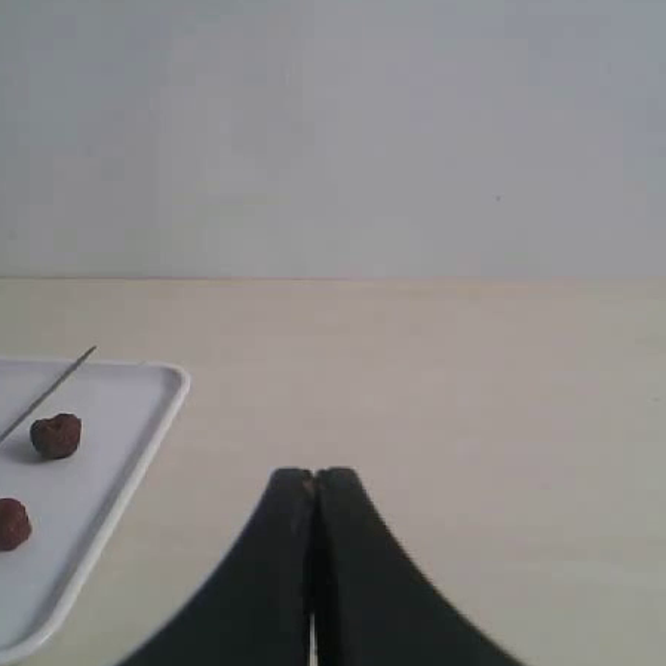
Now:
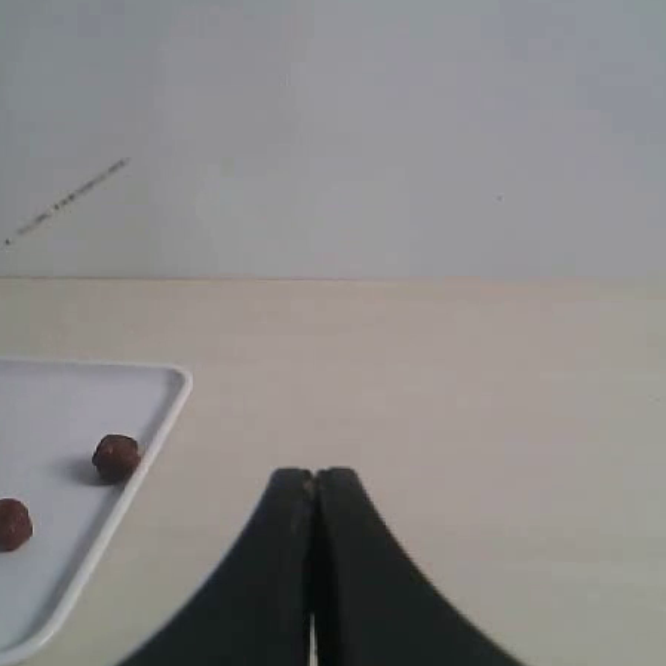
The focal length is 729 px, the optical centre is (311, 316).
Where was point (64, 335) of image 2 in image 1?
[62, 335]
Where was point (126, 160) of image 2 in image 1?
[124, 160]
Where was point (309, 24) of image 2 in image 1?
[307, 24]
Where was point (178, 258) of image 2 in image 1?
[176, 258]
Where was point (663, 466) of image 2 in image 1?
[661, 464]
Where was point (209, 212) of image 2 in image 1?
[207, 212]
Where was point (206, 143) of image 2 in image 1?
[204, 142]
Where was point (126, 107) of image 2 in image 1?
[124, 107]
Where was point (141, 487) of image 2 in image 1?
[139, 486]
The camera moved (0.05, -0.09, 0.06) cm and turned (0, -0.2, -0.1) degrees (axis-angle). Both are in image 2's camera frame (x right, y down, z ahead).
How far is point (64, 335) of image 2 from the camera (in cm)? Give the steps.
In image 1: (62, 335)
Lens distortion: small
Without the rotation = (62, 335) rotated by (0, 0.2, 0.1) degrees = (65, 335)
Disparity in x = 65 - 64 = 1 px, too small to triangulate
Estimated depth ≈ 61.3 cm
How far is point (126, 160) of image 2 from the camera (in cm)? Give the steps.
In image 1: (124, 160)
Lens distortion: small
Without the rotation = (124, 160) rotated by (0, 0.2, 0.1) degrees = (127, 160)
Disparity in x = 127 - 126 = 1 px, too small to triangulate
Estimated depth ≈ 66.9 cm
